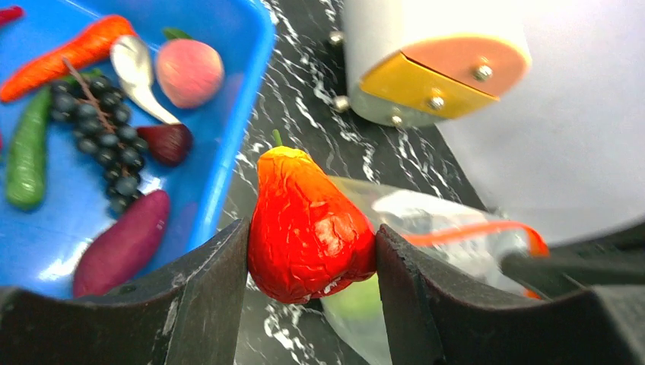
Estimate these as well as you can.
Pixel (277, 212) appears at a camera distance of 132 millimetres.
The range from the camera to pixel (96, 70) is 345 millimetres.
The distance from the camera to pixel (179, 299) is 69 millimetres.
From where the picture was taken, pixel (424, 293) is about 74 millimetres away.
